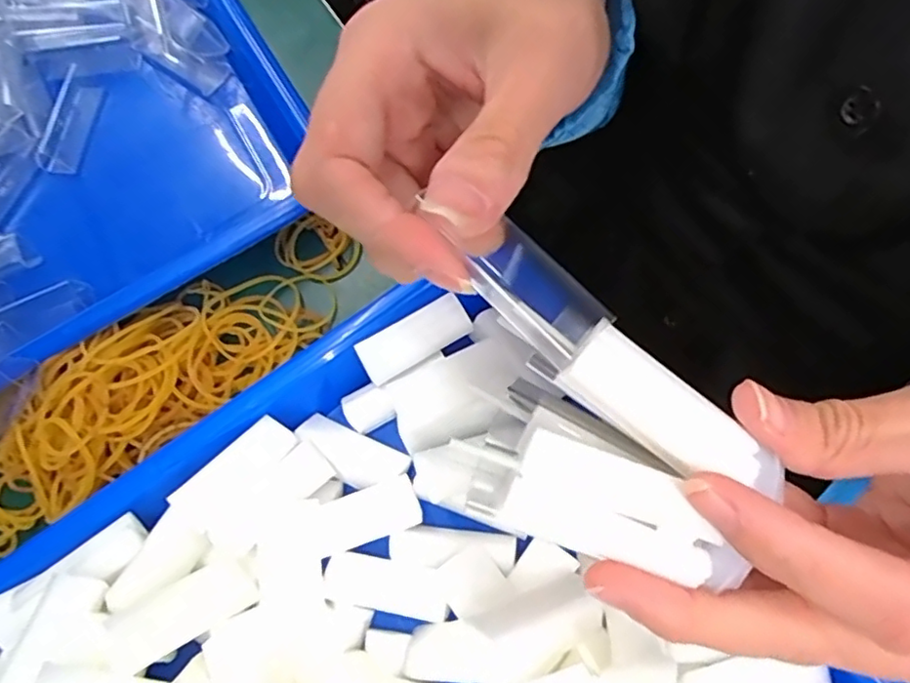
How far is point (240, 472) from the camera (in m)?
0.220
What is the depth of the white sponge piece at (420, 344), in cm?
23.9
